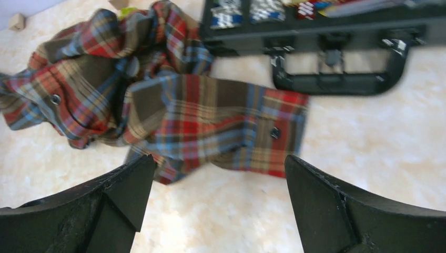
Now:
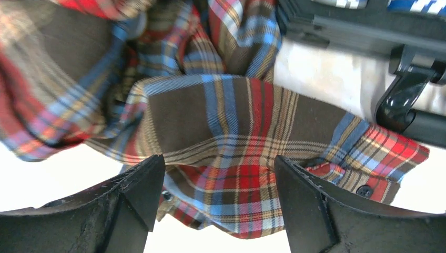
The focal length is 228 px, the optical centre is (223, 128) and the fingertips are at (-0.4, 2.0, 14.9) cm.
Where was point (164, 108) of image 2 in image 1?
[140, 97]
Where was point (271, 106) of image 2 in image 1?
[199, 86]
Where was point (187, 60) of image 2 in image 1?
[156, 76]
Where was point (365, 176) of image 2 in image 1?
[272, 122]
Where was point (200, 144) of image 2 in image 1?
[159, 111]
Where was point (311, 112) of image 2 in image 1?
[227, 88]
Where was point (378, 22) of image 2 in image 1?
[247, 30]
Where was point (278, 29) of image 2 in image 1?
[207, 51]
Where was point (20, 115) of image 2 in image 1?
[69, 109]
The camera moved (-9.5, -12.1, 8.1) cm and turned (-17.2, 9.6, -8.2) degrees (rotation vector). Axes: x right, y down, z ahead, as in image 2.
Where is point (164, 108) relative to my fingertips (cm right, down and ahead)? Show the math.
Same point in image 1: (140, 97)
Lens distortion: small
Without the rotation = (140, 97) rotated by (17.2, -9.6, 8.2) degrees = (93, -2)
Parallax in y = -2 − 108 = -110 px
Pixels from centre = -2 − 128 = -130 px
Depth = (focal length × move down − pixels from centre × move ahead) ÷ parallax = (228 × (-12.1) − (-130) × 8.1) ÷ (-110) = (-2758.8 − (-1053)) ÷ (-110) = -1705.8 ÷ (-110) = 15.5 cm
Right of the camera = (x − centre x) × depth ÷ focal length = (164 − 223) × 15.5 ÷ 228 = -4.0 cm
Down from the camera = (y − centre y) × depth ÷ focal length = (108 − 128) × 15.5 ÷ 228 = -1.4 cm
From the fingertips = (right, down, depth) − fingertips = (-4.0, -1.4, 15.5) − (-0.4, 2.0, 14.9) = (-3.6, -3.4, 0.6) cm
If I closed now, would that point be between the fingertips? no
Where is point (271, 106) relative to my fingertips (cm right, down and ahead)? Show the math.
Same point in image 1: (199, 86)
Lens distortion: small
Without the rotation = (199, 86) rotated by (17.2, -9.6, 8.2) degrees = (167, -1)
Parallax in y = -1 − 106 = -107 px
Pixels from centre = -1 − 128 = -129 px
Depth = (focal length × move down − pixels from centre × move ahead) ÷ parallax = (228 × (-12.1) − (-129) × 8.1) ÷ (-107) = (-2758.8 − (-1044.9)) ÷ (-107) = -1713.9 ÷ (-107) = 16.0 cm
Right of the camera = (x − centre x) × depth ÷ focal length = (271 − 223) × 16.0 ÷ 228 = 3.4 cm
Down from the camera = (y − centre y) × depth ÷ focal length = (106 − 128) × 16.0 ÷ 228 = -1.5 cm
From the fingertips = (right, down, depth) − fingertips = (3.4, -1.5, 16.0) − (-0.4, 2.0, 14.9) = (3.8, -3.5, 1.1) cm
If I closed now, would that point be between the fingertips? no
